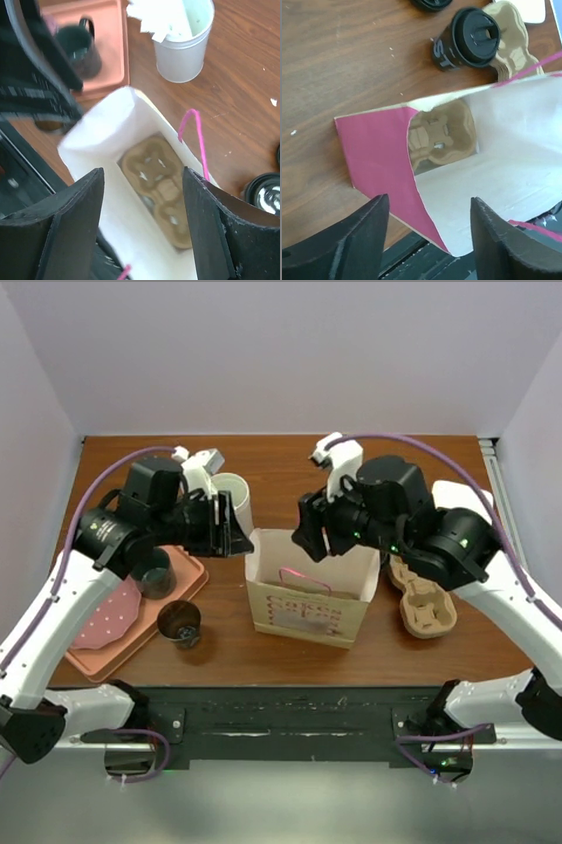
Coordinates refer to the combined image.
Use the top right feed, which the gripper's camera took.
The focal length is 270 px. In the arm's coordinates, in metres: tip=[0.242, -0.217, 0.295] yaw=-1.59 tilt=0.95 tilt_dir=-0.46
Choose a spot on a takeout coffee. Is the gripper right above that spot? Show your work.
Takeout coffee: at (470, 37)
Spot straight below the gripper: (335, 165)
Offset right in the picture ~ 0.166 m
Offset up in the picture ~ 0.189 m
Picture right, in the arm's axes = (cos(yaw), sin(yaw)) = (cos(-1.59), sin(-1.59)) = (-0.019, -1.000)
Picture up, in the arm's axes = (-sin(yaw), cos(yaw)) = (1.000, -0.019)
Move = offset right * picture right + offset up * picture up = 0.166 * (-0.019, -1.000) + 0.189 * (1.000, -0.019) = (0.186, -0.170) m
Goal = tip + move = (0.242, -0.217) + (0.186, -0.170) = (0.428, -0.387) m
Distance to move = sqrt(0.186**2 + (-0.170)**2) = 0.252 m
Lined up (within 0.02 m)? 0.252 >= 0.02, so no
